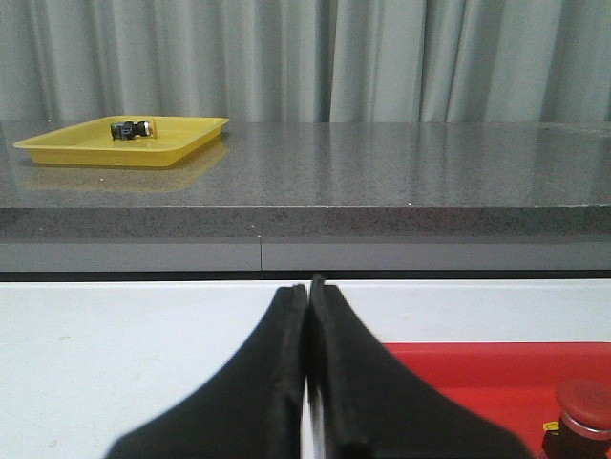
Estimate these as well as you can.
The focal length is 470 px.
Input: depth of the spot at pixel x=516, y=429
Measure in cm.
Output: 34.7 centimetres.
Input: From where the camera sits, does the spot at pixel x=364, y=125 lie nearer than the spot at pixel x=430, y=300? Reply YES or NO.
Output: NO.
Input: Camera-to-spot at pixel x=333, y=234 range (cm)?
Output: 55.2 centimetres.
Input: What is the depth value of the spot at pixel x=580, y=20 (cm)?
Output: 110.0 centimetres.
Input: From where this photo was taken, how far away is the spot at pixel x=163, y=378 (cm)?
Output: 40.7 centimetres.
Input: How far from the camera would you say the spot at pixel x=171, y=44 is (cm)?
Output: 108.3 centimetres.
